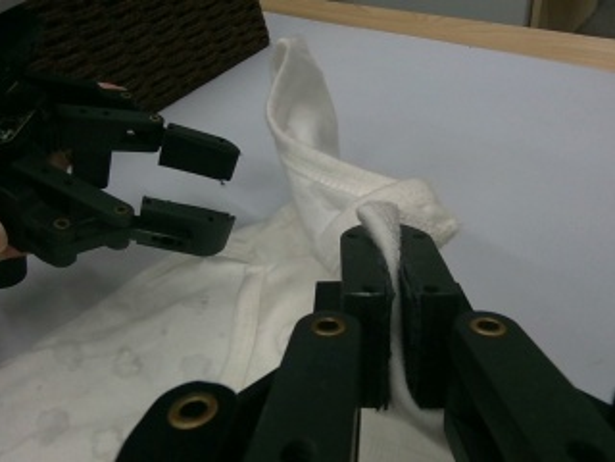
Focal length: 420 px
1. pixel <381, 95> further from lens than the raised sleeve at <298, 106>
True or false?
True
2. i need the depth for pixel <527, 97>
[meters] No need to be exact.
0.28 m
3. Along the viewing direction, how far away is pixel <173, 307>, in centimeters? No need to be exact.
22 cm
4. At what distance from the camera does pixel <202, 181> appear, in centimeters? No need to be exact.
30 cm
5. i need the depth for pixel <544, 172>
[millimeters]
228 mm
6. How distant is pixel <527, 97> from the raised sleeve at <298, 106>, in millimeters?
205 mm
